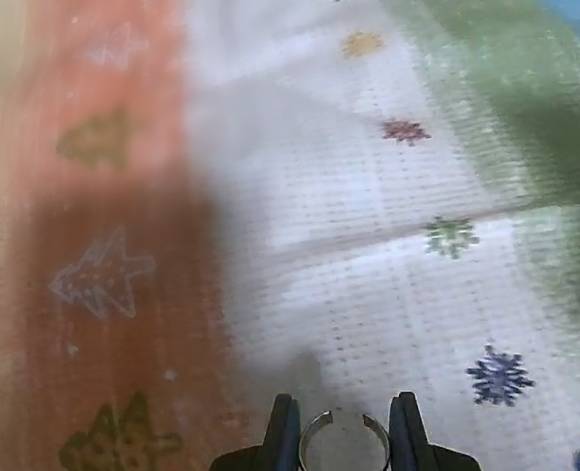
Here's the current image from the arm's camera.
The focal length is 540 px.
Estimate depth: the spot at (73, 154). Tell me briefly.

I'd say 229 mm.

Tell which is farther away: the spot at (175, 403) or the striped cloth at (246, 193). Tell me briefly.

Probably the striped cloth at (246, 193).

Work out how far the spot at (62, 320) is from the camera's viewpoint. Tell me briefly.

I'd say 189 mm.

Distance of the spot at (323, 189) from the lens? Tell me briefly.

Maybe 215 mm.

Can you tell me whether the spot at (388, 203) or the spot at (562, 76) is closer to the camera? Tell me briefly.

The spot at (388, 203), it seems.

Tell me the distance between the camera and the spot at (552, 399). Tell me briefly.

Roughly 167 mm.

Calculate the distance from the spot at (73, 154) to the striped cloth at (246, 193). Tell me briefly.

It comes to 85 mm.

